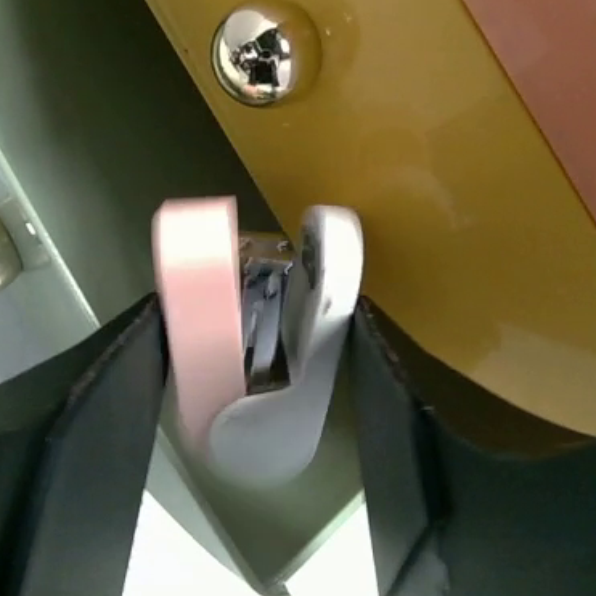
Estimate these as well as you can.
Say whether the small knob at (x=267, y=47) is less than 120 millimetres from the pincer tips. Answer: yep
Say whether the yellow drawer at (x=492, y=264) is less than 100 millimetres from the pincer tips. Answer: yep
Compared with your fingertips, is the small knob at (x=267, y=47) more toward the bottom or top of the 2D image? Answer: top
